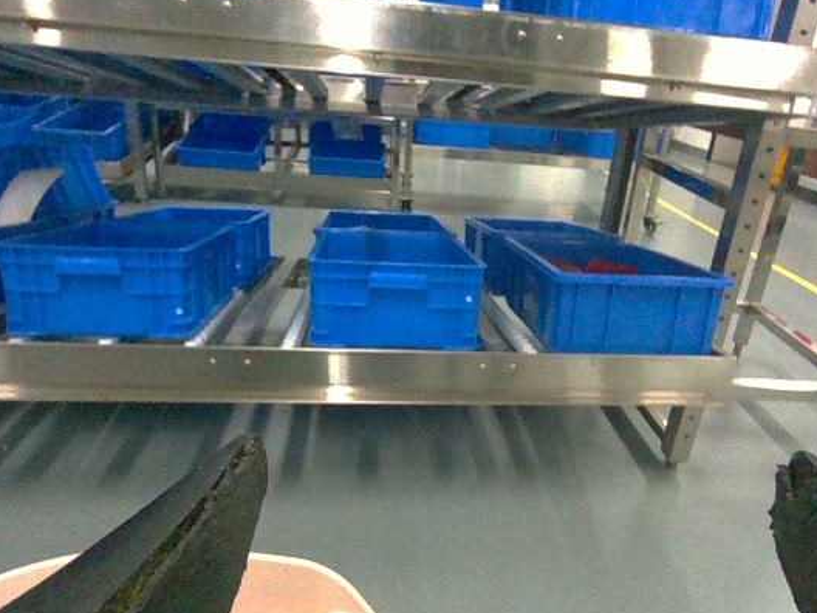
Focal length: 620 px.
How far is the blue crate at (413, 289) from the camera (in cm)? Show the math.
Actual size ≈ 31.2 cm
Edges: (311, 287), (479, 291)
Size in pixels = √((479 - 311)² + (291 - 287)²) = 168 px
Depth = focal length · actual size / size in pixels = 620 · 31.2 / 168 = 115.1 cm
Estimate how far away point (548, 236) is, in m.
1.64
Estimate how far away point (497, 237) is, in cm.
160.1
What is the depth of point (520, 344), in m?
1.30
